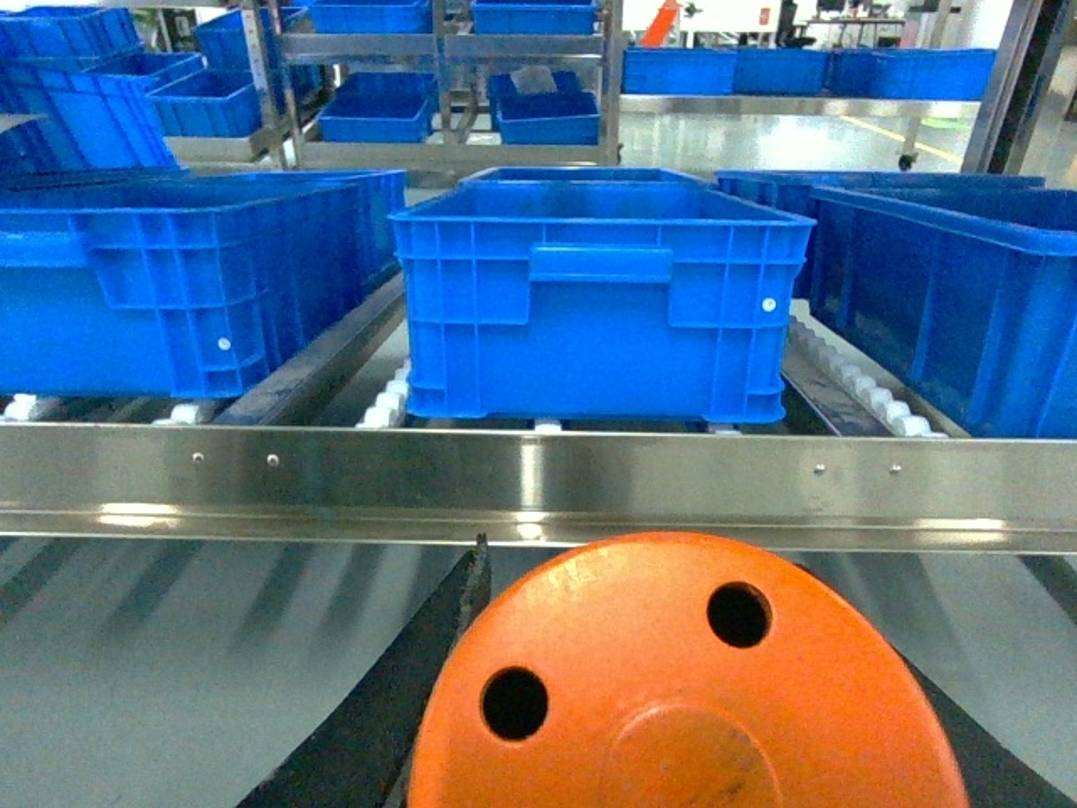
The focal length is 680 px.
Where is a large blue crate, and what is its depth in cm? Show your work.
Pixel: (566, 298)
Edge pixels: (408, 297), (788, 303)
Size in pixels = √((788 - 408)² + (303 - 297)²) = 380 px
Real size ≈ 29.3 cm
Depth = focal length · real size / size in pixels = 680 · 29.3 / 380 = 52.4 cm
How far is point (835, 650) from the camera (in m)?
0.075
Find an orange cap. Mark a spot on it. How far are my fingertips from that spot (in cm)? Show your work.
Where the fingertips would meet: at (610, 573), depth ≈ 10.1 cm
Orange cap: at (660, 669), depth ≈ 6.8 cm
Ahead = object depth - fingertip depth = 6.8 - 10.1 = -3.3 cm
Right of the fingertips ≈ 0.2 cm
Down from the fingertips ≈ 0.2 cm
Total distance = √(ahead² + right² + down²) = √((-3.3)² + 0.2² + 0.2²) = 3.3 cm
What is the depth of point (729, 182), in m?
1.012
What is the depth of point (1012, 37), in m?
1.045
